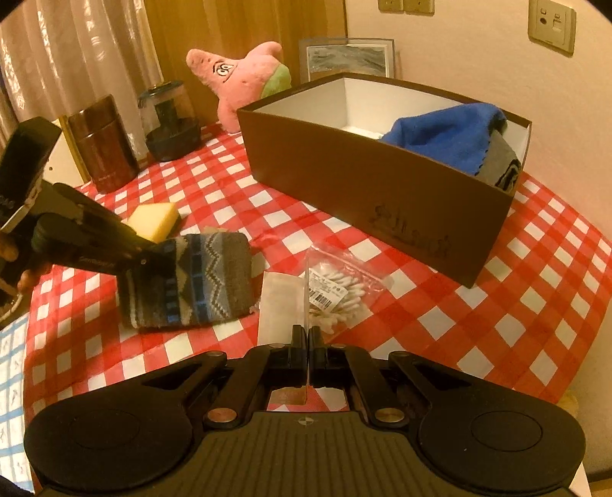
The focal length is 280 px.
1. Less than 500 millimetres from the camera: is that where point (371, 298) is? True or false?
true
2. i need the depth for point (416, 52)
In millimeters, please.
458
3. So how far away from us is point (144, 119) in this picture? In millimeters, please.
457
